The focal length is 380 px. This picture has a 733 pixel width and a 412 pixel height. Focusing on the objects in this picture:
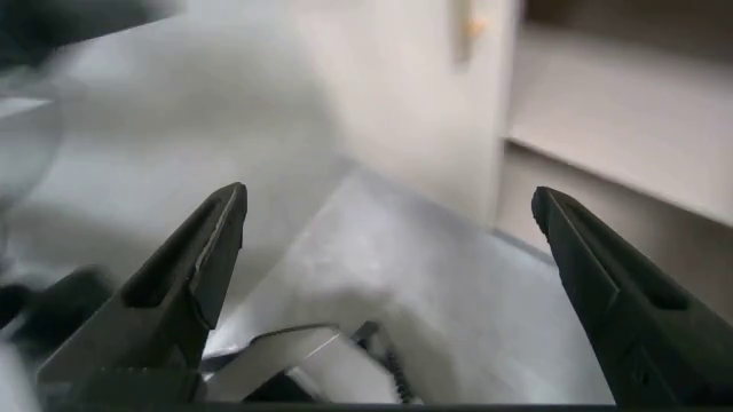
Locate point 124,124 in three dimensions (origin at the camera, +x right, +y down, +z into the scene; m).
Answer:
(-0.355, -0.121, 0.549)

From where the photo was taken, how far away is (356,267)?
36.76 inches

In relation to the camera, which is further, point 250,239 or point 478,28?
point 250,239

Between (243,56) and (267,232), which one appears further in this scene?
(267,232)

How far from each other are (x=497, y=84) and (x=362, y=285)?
2.054ft

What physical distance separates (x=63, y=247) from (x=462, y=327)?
2.442 ft

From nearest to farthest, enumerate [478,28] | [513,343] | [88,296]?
[478,28] < [88,296] < [513,343]

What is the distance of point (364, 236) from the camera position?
37.84 inches

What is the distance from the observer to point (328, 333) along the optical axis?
2.174ft

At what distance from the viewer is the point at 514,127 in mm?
543

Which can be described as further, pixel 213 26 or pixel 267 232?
pixel 267 232

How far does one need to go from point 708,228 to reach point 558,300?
0.285 m

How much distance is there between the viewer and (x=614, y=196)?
0.724m

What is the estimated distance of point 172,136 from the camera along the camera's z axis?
0.612 meters

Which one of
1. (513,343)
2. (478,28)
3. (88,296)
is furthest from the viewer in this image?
(513,343)

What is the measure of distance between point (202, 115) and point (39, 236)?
0.976ft

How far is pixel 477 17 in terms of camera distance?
34.5 centimetres

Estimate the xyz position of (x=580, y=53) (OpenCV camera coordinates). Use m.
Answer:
(0.331, -0.236, 0.572)

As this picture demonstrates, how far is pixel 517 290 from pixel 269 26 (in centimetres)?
70.4

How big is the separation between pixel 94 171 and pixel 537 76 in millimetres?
689

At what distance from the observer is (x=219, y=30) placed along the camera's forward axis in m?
0.560

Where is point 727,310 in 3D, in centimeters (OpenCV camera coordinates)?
(58.3, 16.8, 59.8)

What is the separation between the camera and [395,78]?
0.512 metres
